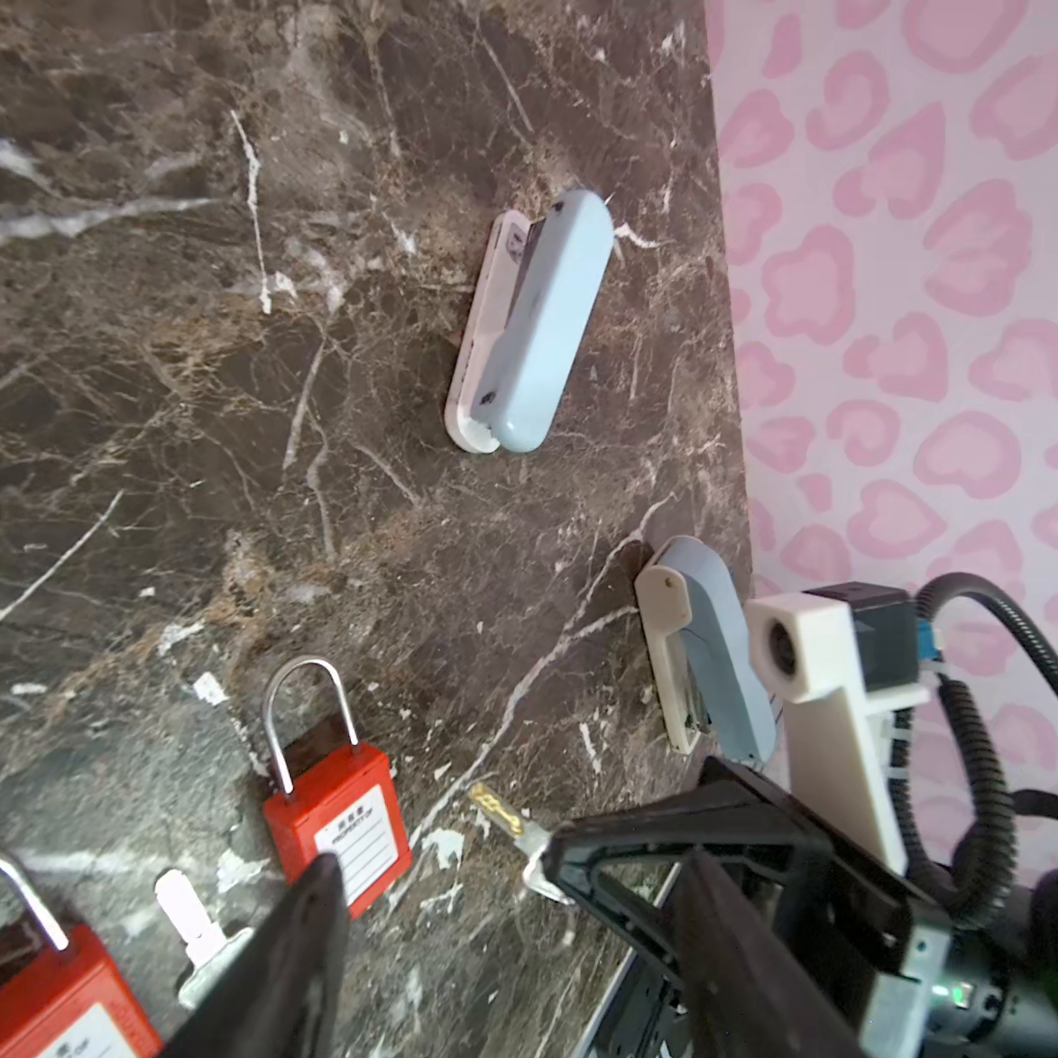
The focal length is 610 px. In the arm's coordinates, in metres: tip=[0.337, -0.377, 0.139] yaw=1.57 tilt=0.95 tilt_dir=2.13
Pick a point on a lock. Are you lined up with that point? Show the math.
Lock: pixel (335, 814)
Spot straight below the gripper: (157, 722)
Error right in the picture ≈ 0.045 m
Error up in the picture ≈ -0.035 m
Picture right, in the arm's axes = (cos(yaw), sin(yaw)) = (cos(1.57), sin(1.57)) = (0.001, 1.000)
Picture up, in the arm's axes = (-sin(yaw), cos(yaw)) = (-1.000, 0.001)
Move = error right × picture right + error up × picture up = 0.045 × (0.001, 1.000) + (-0.035) × (-1.000, 0.001) = (0.035, 0.045) m
Goal = tip + move = (0.337, -0.377) + (0.035, 0.045) = (0.372, -0.332) m
Length of the move = √(0.035² + 0.045²) = 0.057 m
Lined up (within 0.02 m)? 0.057 ≥ 0.02, so no
